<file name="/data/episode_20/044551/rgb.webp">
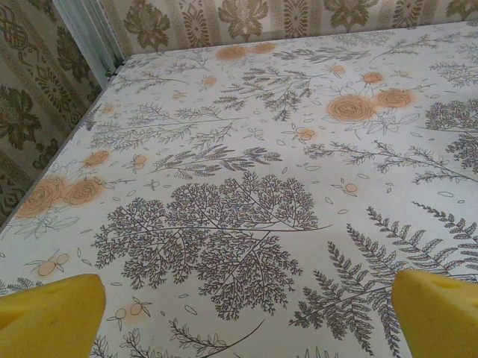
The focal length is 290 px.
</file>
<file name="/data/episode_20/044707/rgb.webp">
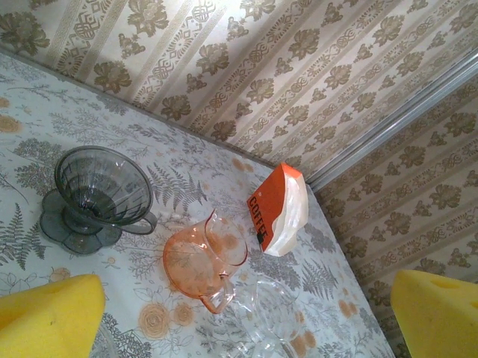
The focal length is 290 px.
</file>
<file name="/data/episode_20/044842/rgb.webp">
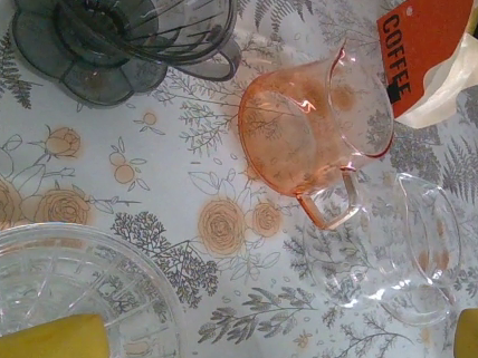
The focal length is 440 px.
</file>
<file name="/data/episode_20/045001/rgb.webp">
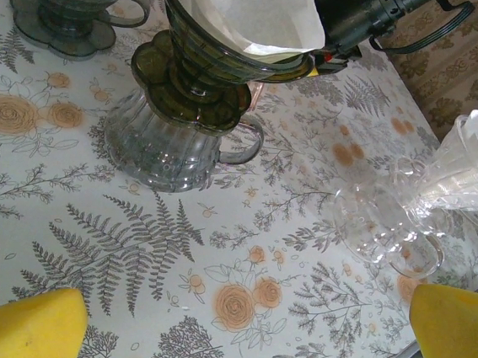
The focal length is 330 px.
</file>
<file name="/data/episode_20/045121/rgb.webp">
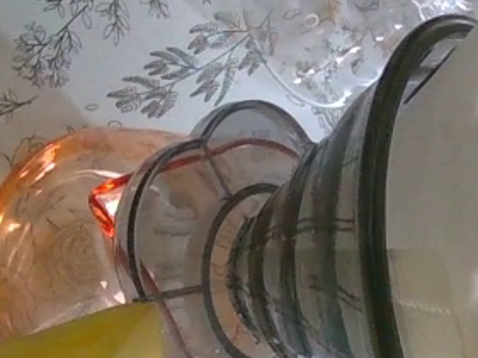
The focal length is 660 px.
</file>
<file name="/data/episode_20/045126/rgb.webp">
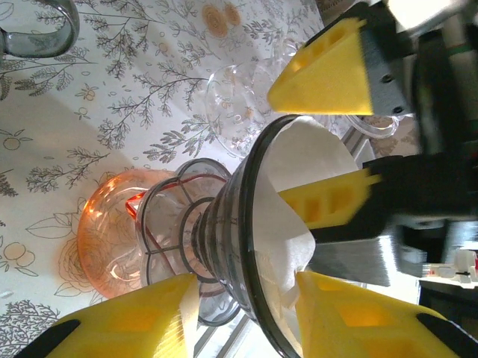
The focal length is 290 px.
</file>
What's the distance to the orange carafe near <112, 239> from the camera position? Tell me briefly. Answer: About 0.219 m from the camera.
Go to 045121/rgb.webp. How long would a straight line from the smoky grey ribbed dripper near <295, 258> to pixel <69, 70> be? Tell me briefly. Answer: ~0.156 m
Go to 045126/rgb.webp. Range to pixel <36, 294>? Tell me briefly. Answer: Estimated at 0.181 m.
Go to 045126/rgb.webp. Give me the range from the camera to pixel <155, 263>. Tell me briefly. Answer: Depth: 0.145 m.
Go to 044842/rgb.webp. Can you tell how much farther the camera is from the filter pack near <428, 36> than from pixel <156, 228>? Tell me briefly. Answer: 0.157 m farther.
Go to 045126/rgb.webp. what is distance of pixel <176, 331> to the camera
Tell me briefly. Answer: Close to 0.067 m.
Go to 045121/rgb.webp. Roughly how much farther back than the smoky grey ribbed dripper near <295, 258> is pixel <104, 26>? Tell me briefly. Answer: 0.136 m behind.
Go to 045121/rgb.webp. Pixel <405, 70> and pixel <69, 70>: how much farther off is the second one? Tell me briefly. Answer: Pixel <69, 70> is farther by 0.142 m.
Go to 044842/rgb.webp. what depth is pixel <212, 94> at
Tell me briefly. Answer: Pixel <212, 94> sits about 0.328 m away.
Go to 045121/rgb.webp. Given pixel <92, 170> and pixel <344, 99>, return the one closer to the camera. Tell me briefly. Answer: Pixel <92, 170>, by the look of it.
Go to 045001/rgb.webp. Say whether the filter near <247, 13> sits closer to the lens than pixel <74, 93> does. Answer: Yes.
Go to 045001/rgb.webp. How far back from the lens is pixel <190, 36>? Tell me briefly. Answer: Looks like 0.181 m.
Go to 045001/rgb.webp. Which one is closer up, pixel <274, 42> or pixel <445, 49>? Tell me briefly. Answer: Pixel <274, 42>.
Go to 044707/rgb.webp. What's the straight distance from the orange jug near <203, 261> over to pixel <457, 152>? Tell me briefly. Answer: ~0.705 m
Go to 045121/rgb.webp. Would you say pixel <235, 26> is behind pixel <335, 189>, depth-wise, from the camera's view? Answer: Yes.
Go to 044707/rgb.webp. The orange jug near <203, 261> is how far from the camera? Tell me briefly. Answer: Looks like 0.431 m.
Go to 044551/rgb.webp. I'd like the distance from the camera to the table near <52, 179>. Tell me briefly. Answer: Maybe 0.258 m.
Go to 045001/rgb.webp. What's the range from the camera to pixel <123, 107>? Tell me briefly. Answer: It's roughly 0.278 m from the lens.
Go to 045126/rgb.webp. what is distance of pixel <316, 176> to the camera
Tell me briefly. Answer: About 0.153 m.
